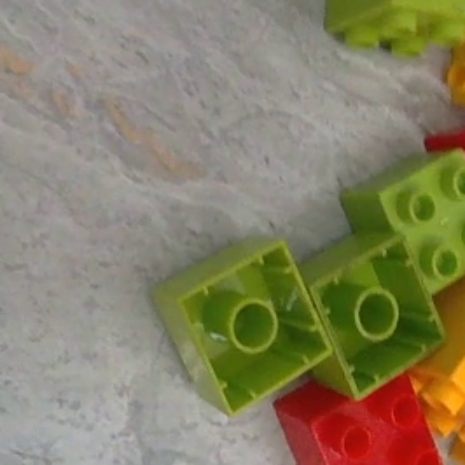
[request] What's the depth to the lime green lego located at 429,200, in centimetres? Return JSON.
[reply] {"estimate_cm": 18.2}
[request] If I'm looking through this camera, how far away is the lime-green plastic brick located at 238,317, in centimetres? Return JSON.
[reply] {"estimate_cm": 17.5}
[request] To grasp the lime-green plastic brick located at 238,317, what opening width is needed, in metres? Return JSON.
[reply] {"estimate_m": 0.035}
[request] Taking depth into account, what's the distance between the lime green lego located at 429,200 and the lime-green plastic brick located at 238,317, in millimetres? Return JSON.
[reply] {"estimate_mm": 60}
